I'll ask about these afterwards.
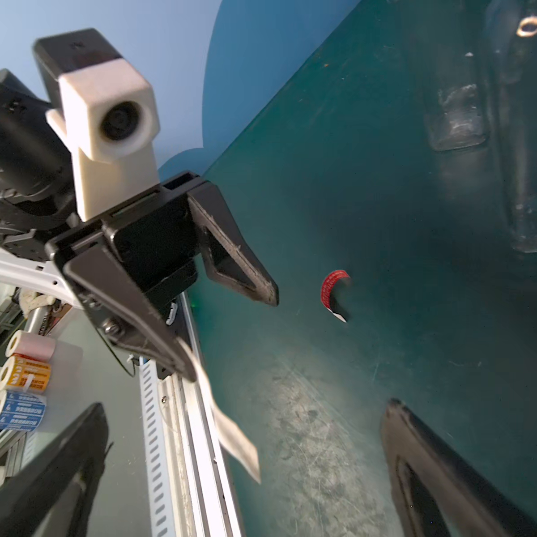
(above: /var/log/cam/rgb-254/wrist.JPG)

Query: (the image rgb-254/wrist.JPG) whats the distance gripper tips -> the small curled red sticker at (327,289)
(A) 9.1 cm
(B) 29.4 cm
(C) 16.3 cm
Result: (B) 29.4 cm
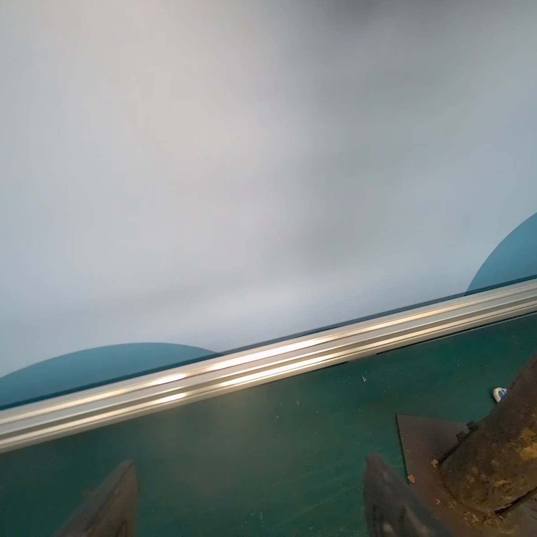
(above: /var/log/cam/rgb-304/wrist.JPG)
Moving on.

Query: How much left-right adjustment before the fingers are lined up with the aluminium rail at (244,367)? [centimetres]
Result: Left: 0.6 cm
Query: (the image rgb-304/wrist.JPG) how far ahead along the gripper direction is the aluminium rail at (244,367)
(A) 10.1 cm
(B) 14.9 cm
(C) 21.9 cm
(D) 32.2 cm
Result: (C) 21.9 cm
